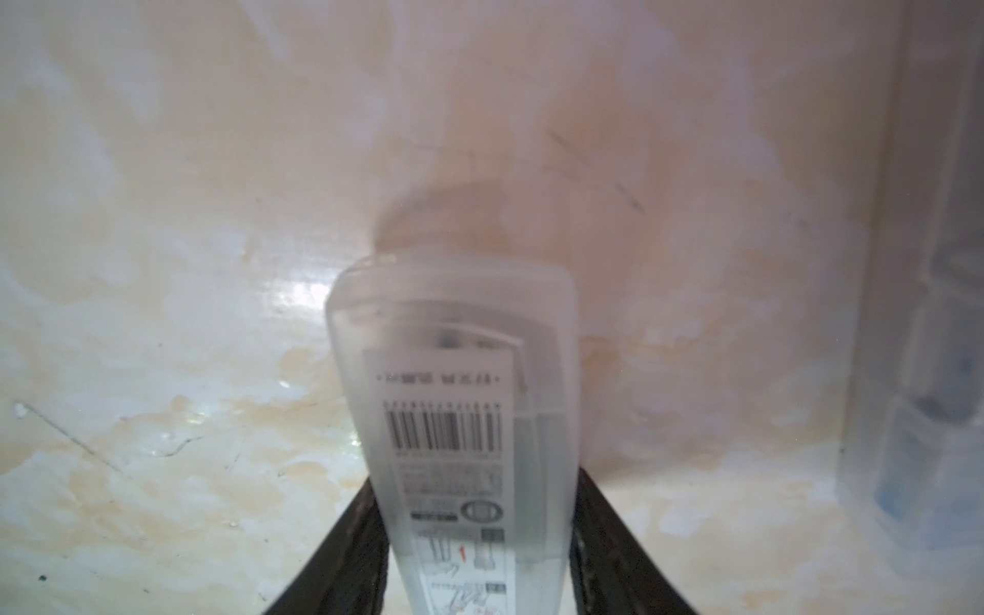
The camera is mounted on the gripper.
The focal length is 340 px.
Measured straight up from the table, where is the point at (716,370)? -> 0.0 cm
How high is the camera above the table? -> 6.4 cm
